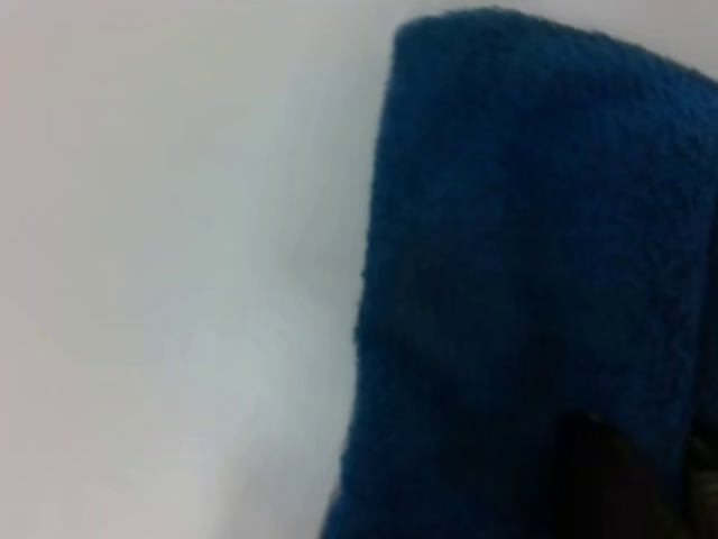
range the surface at (258, 193) to the surface at (203, 432) (inches) ... 1.8
the surface at (258, 193) distance to camera (inches) ... 5.0
the surface at (310, 236) camera depth (inches) ... 5.1
the surface at (339, 275) z-depth (inches) ... 5.1
true distance the surface at (339, 275) to the surface at (194, 291) (inches) ... 1.1
the surface at (194, 291) range from camera (inches) ... 5.0
the surface at (203, 432) depth from viewpoint (inches) ... 5.1
the surface at (310, 236) to the surface at (152, 349) dist (inches) ... 1.4
